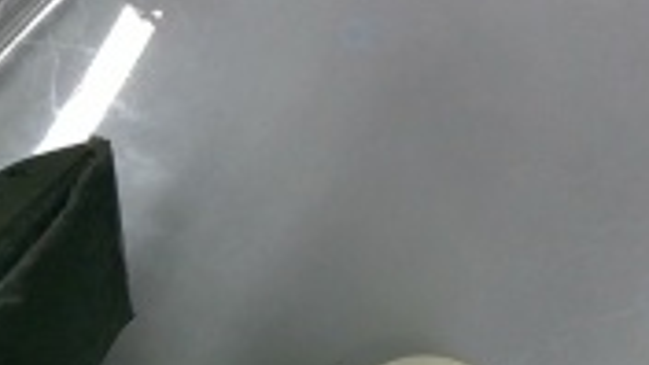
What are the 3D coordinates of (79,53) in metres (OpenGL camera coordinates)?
(-0.039, 0.021, -0.131)

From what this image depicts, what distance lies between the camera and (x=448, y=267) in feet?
0.44

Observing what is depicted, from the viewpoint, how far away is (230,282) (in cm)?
12.7

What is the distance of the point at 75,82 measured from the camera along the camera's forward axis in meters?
0.13

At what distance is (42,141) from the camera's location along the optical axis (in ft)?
0.41

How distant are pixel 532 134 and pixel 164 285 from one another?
70mm

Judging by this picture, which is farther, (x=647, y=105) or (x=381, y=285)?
(x=647, y=105)

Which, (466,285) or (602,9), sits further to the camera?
(602,9)

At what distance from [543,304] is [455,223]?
2.1 cm

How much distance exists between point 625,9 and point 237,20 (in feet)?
0.26

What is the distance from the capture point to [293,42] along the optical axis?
0.458 ft

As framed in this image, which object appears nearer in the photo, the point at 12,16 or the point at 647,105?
the point at 12,16

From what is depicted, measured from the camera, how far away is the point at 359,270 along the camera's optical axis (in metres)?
0.13

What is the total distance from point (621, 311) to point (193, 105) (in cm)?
8.3

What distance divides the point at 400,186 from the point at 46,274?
0.07 m

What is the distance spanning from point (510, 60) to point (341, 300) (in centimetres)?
5.6

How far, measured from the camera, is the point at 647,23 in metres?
0.16

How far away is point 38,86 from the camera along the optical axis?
0.13 m

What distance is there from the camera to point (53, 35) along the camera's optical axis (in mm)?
131

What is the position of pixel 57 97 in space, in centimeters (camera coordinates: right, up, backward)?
(-4.1, 1.3, -12.8)

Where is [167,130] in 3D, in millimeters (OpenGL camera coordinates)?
(-25, 8, -131)
